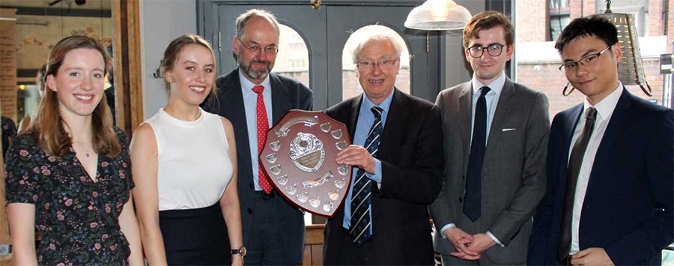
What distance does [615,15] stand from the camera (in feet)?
9.45

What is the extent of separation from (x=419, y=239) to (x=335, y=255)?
1.17 ft

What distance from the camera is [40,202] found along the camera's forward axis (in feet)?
6.45

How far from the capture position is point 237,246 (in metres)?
2.51

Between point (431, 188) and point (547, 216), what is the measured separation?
49 cm

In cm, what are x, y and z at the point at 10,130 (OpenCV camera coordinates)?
(-172, -2, 328)

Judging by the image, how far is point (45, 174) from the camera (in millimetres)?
1969

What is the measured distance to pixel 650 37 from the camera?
12.7ft

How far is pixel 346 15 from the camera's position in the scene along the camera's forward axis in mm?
4879

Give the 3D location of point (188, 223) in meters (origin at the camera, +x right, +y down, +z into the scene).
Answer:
(-0.56, 0.34, 2.34)

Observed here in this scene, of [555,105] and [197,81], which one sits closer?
[197,81]

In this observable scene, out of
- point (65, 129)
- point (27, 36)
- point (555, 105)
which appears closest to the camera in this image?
point (65, 129)

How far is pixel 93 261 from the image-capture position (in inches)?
80.9

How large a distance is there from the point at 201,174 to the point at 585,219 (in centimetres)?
143

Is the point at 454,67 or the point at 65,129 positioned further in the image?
the point at 454,67

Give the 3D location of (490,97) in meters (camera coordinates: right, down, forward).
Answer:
(0.66, -0.15, 2.67)

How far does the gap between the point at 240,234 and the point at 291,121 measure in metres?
0.51

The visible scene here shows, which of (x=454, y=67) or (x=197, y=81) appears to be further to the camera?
(x=454, y=67)

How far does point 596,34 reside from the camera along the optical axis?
2.35 m

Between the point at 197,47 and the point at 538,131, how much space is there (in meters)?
1.42

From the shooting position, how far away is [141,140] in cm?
225

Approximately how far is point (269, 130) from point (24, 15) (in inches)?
72.9

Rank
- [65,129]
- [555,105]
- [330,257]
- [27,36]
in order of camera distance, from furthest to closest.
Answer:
[555,105]
[27,36]
[330,257]
[65,129]
